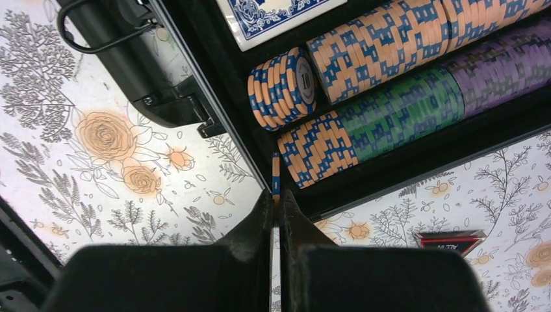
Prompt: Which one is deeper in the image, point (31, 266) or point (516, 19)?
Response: Point (31, 266)

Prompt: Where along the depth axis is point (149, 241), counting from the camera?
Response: 10.1 in

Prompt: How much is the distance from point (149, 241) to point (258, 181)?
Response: 5.9 in

